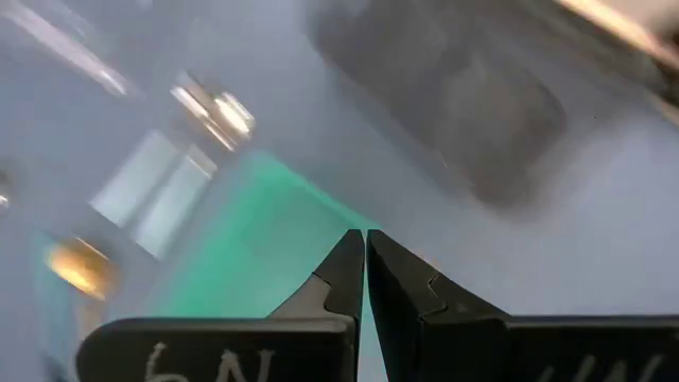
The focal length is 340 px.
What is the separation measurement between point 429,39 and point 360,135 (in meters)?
0.101

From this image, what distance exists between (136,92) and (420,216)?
281mm

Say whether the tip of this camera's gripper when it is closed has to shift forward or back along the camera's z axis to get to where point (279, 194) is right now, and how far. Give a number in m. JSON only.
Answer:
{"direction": "forward", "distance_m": 0.197}

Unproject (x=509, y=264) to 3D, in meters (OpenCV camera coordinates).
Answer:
(0.149, 0.066, 0.298)

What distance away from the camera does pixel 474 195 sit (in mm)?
297

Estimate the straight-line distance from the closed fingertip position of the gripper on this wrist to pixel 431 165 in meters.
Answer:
0.206

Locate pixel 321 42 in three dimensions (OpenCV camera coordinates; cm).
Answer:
(-1.4, -12.9, 30.5)

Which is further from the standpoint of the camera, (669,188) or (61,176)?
(61,176)

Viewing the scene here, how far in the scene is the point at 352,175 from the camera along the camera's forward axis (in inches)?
11.94

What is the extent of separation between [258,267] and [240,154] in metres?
0.102

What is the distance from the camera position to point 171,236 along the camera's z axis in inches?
12.26

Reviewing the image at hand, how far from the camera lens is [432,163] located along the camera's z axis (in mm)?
298

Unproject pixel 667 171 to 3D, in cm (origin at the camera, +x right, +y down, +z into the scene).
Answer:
(28.0, -1.4, 28.9)

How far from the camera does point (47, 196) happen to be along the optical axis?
12.56 inches

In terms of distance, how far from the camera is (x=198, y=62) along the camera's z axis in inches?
12.28

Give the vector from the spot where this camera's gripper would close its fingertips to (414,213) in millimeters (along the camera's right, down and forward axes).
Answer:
(56, 4, 191)

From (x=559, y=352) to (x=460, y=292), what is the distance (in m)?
0.033

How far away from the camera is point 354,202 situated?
30.3 centimetres

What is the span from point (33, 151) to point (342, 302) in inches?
15.30

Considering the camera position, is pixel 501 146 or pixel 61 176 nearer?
pixel 501 146

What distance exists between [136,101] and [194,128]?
62mm

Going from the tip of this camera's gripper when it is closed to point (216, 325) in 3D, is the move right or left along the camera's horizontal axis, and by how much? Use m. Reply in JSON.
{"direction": "left", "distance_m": 0.023}

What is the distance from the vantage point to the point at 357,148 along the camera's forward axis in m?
0.303

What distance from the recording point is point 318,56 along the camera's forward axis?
0.306m
